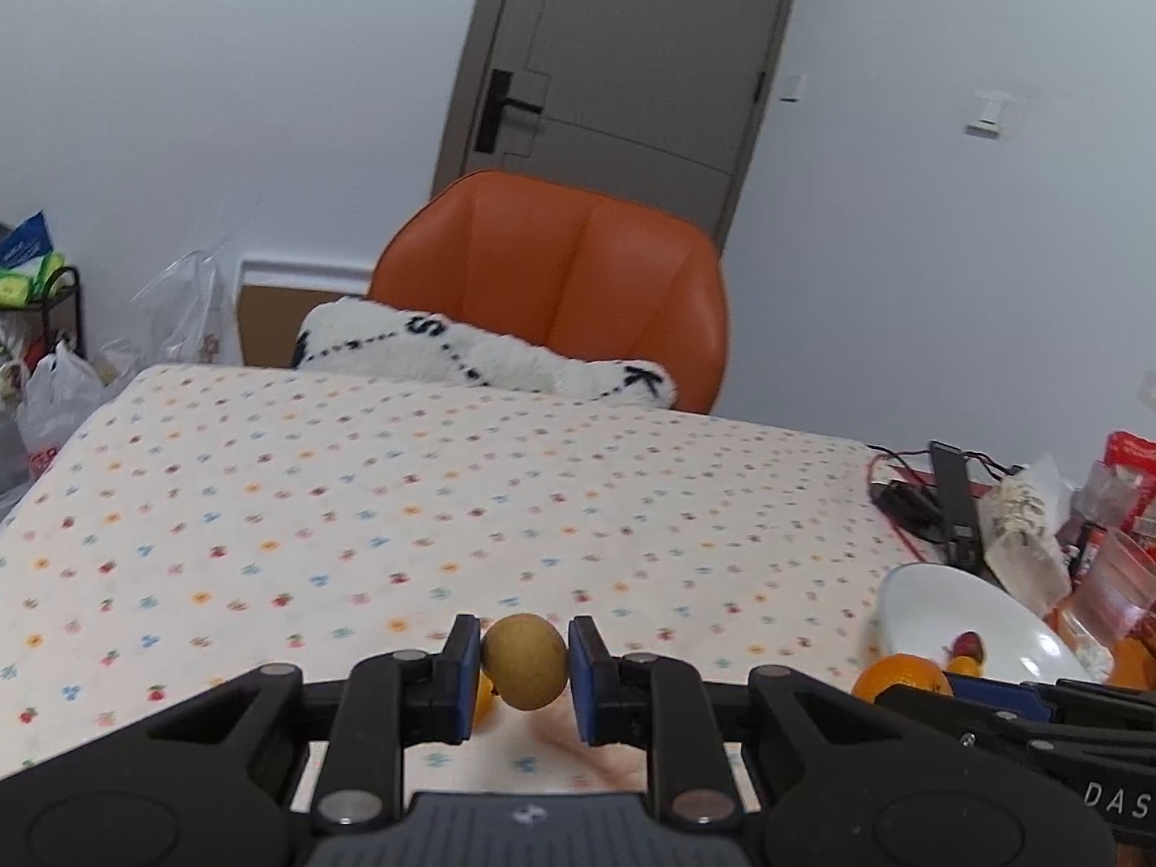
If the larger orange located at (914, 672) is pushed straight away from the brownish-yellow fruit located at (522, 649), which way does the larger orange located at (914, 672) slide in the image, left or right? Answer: right
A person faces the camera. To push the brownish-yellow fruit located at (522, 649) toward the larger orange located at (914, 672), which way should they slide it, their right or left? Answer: left
